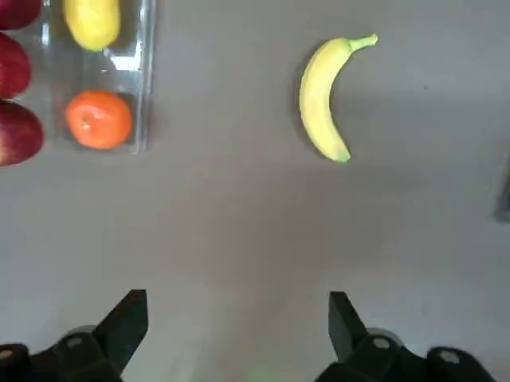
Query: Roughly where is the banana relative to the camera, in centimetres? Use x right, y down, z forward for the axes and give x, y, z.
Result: [9.2, -13.3, 41.5]
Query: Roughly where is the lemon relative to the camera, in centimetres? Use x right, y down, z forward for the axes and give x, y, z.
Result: [-18.5, -19.6, 34.2]
